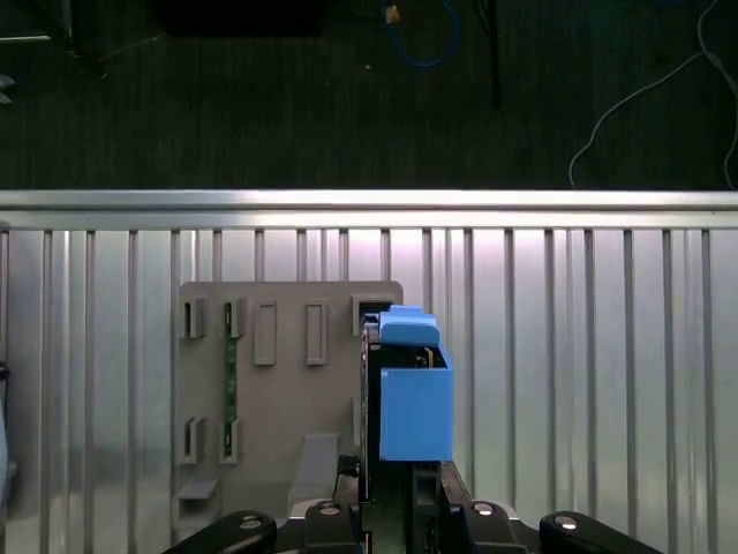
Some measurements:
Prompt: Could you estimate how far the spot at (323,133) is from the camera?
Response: 124.7 centimetres

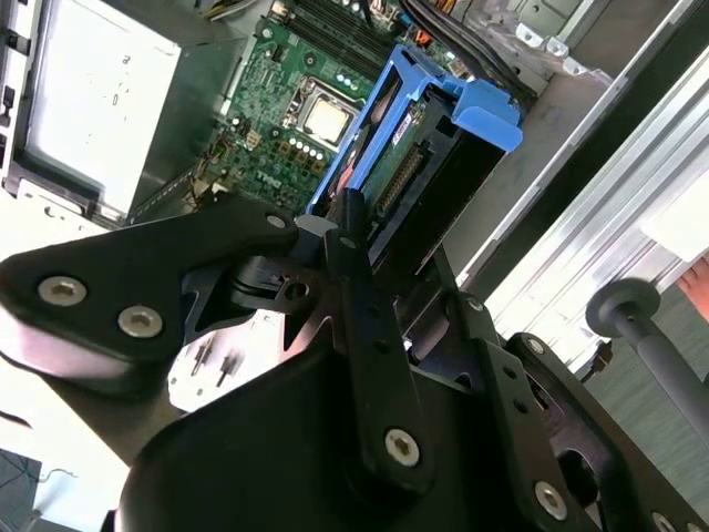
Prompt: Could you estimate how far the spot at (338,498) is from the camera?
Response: 6.1 centimetres

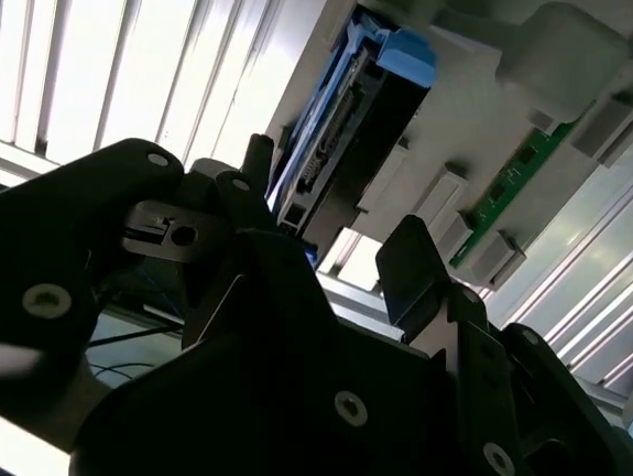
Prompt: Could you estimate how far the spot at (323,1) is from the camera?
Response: 25.4 centimetres

